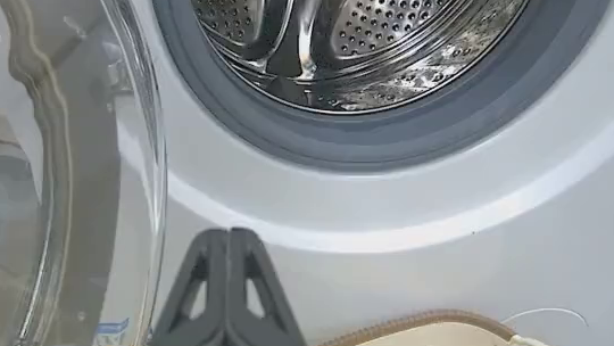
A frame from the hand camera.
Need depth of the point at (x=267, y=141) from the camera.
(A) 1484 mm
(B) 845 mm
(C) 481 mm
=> (C)
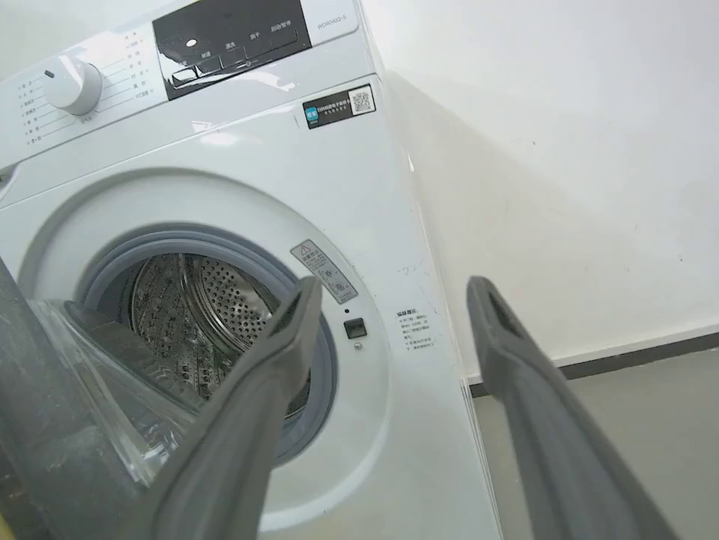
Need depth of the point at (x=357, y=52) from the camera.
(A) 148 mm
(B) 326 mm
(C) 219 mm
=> (B)
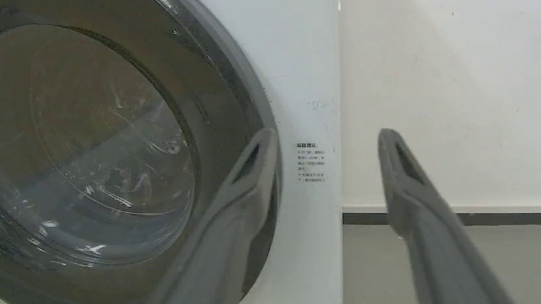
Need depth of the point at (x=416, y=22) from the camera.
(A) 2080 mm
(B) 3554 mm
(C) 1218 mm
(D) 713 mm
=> (D)
